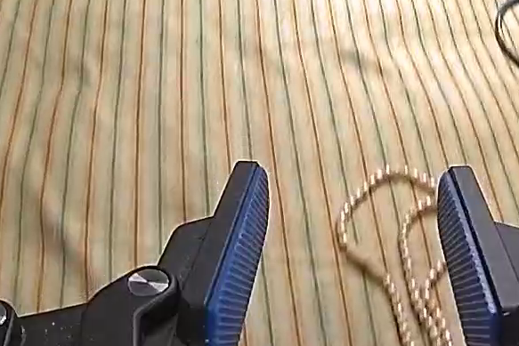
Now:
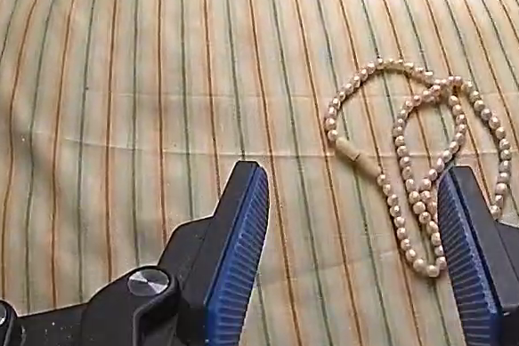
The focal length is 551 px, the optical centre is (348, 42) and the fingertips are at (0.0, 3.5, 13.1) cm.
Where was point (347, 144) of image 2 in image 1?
[356, 248]
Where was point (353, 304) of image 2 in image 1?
out of view
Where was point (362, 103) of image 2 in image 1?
[370, 210]
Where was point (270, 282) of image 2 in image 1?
out of view
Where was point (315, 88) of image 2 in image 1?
[327, 195]
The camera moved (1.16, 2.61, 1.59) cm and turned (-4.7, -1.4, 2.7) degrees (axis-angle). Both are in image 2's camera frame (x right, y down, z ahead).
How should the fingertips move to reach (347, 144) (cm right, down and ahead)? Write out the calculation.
In image 1: (356, 248)
Lens distortion: too large to triangulate
Depth by eye ≈ 18.7 cm
Right of the camera = (x − centre x) × depth / focal length = (347 − 348) × 18.7 / 551 = 0.0 cm
Down from the camera = (y − centre y) × depth / focal length = (144 − 42) × 18.7 / 551 = 3.5 cm
Offset = (right, down, depth) − fingertips = (0.0, 3.5, 18.7) − (0.0, 3.5, 13.1) = (0.0, 0.0, 5.6) cm
Would closing now pinch that exact spot? no
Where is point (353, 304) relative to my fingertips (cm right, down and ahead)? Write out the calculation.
In image 1: out of view, so can't triangulate
Depth by eye ≈ 15.7 cm
Right of the camera ≈ 0.2 cm
Down from the camera ≈ 8.2 cm
Offset = (right, down, depth) − fingertips = (0.2, 8.2, 15.7) − (0.0, 3.5, 13.1) = (0.2, 4.7, 2.6) cm
Would closing now pinch that exact spot? no
